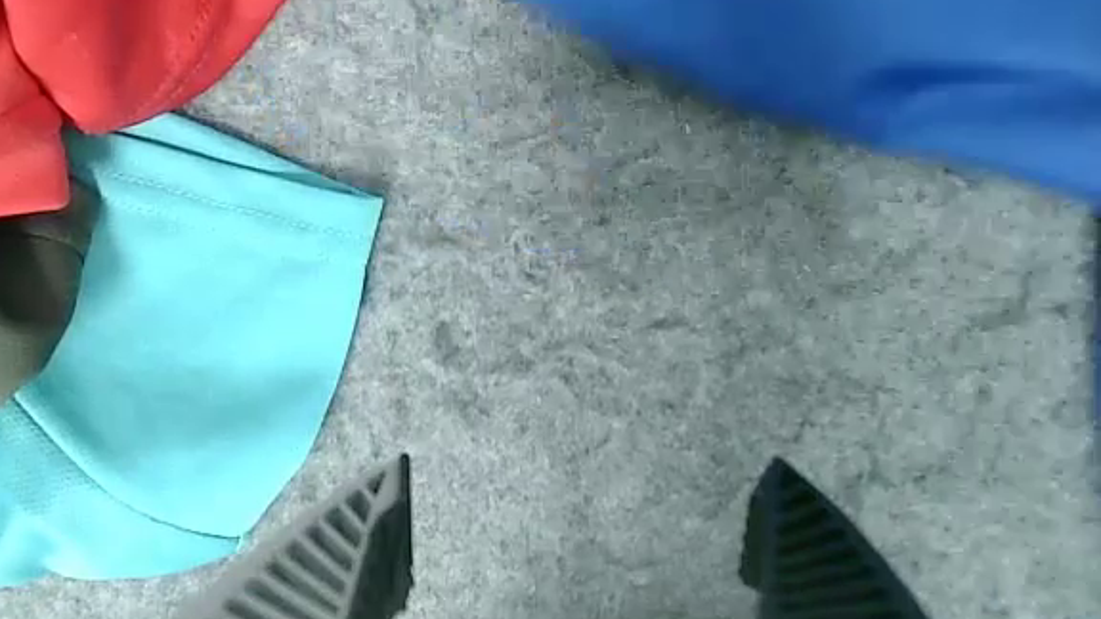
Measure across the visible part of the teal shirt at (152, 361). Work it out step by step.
Actual size ≈ 12.8 cm
Endpoints: (28, 580), (271, 154)
Size in pixels = √((271 − 28)² + (580 − 154)²) = 490 px
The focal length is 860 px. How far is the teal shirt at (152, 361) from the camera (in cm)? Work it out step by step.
Distance = focal length × actual size / size in pixels = 860 × 12.8 / 490 = 22.5 cm
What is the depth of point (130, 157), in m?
0.213
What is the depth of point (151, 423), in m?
0.217
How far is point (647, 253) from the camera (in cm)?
22.7
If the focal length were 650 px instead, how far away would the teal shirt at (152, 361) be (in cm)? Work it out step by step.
Distance = focal length × actual size / size in pixels = 650 × 12.8 / 490 = 17.0 cm
